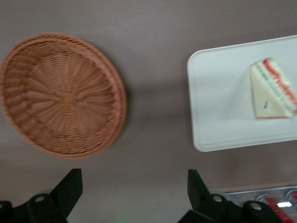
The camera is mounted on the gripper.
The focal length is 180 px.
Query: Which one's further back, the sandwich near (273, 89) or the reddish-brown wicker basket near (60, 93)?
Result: I'd go with the reddish-brown wicker basket.
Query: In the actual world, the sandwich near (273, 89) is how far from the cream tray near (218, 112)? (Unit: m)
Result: ~0.13 m
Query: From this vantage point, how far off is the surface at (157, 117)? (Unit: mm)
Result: About 475 mm.
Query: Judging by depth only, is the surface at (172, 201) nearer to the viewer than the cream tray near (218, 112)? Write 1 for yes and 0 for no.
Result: 0
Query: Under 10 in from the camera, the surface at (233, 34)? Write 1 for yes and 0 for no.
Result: 0
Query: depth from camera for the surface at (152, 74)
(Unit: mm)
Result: Around 439 mm.
